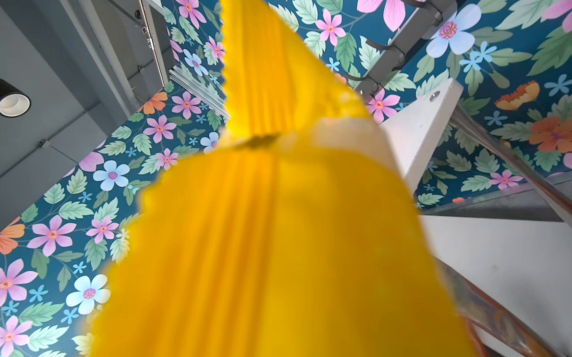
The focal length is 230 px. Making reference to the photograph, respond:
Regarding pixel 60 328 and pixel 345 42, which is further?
pixel 60 328

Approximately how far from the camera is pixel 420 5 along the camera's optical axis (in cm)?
31.4

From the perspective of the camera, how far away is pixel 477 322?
22.4cm

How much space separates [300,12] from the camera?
1.520 ft

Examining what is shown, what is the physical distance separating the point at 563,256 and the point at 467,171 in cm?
28.3

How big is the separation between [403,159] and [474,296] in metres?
0.151

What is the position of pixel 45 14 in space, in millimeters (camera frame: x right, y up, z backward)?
(-2048, 1317, -2227)

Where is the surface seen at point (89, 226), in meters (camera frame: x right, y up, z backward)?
(-0.537, -0.126, -0.694)

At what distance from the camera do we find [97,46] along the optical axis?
7.923ft

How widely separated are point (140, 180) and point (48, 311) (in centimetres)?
35.3

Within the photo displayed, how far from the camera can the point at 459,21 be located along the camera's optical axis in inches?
13.40

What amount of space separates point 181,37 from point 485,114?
0.795m

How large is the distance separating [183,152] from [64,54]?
2.858 meters

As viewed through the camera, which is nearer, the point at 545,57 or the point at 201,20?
the point at 545,57

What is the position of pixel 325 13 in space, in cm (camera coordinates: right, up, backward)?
(7.8, 29.6, -43.7)

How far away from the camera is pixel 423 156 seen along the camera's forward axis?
21.3 cm

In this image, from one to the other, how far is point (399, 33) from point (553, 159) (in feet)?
1.266

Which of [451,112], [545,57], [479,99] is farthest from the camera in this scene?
[479,99]

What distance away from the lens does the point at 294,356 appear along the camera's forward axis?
0.061 m

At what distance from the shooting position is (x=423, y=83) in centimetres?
44.1

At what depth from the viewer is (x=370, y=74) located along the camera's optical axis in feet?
1.461

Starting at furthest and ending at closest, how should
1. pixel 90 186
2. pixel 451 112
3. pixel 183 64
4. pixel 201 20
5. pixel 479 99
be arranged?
pixel 183 64
pixel 90 186
pixel 201 20
pixel 479 99
pixel 451 112

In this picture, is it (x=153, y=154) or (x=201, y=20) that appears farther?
(x=153, y=154)
